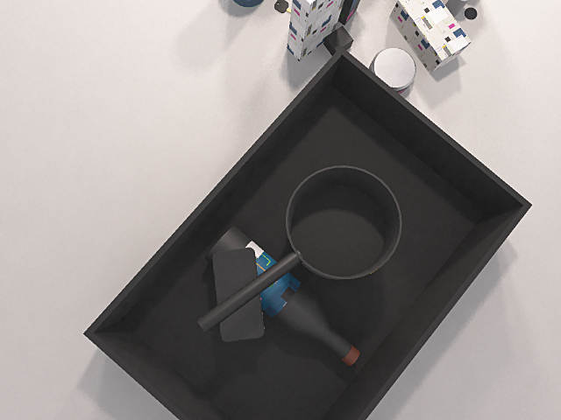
Estimate the distance between the camera and the can seen at <394, 68>. Approximately 757 mm.
Determine whether the block seen at <337, 40> or the bottle seen at <290, 301> is closer to the camera. The bottle.
Estimate depth: the phone seen at <229, 281>. Approximately 650 mm.
is the spot at <429, 39> further away than 1000 mm from cam
Write 1 for yes and 0 for no. 0
what is distance between the bottle seen at <290, 301> and the phone seen at <229, 281> Approximately 104 mm.
Estimate how far from the lens the spot at <436, 13> is. Approximately 751 mm.
Less than 400 mm between the lens and the spot at <538, 273>? Write 1 for yes and 0 for no. 0
Could you estimate how far the spot at <316, 398> is from the camera? Approximately 716 mm.
